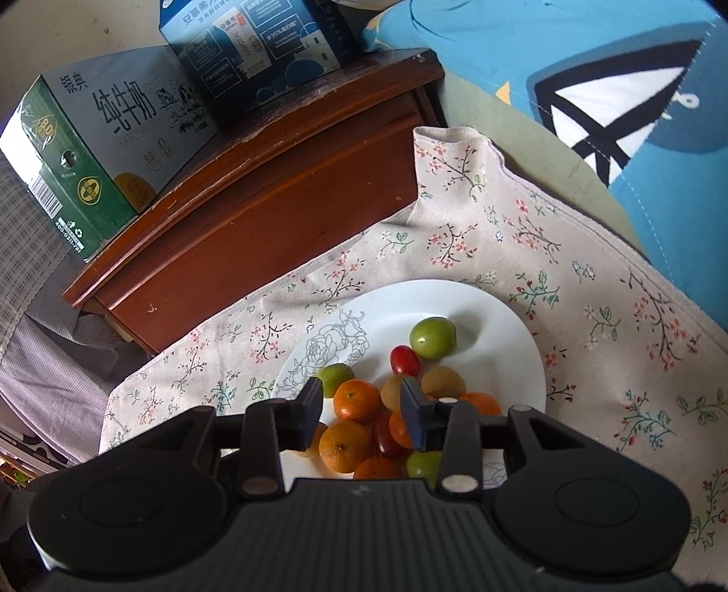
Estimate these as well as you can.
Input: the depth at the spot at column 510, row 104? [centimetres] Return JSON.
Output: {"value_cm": 17.0}
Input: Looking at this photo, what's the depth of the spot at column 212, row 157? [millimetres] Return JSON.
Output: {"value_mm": 274}
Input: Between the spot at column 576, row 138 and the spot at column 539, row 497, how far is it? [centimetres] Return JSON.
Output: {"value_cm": 16.0}
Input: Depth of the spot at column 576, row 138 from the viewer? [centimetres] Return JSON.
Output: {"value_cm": 12.7}
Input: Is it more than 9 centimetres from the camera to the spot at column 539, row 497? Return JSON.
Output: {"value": false}
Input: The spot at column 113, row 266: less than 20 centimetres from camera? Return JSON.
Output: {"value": false}
